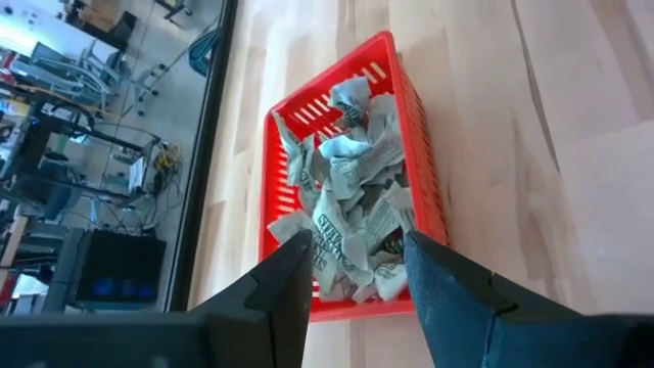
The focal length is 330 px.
In order to align with the red basket at <371, 61>, should the arm translate left or right?

Right

Along the gripper's forward direction, how far do the fingertips have left to the red basket at <371, 61>?

4.8 inches

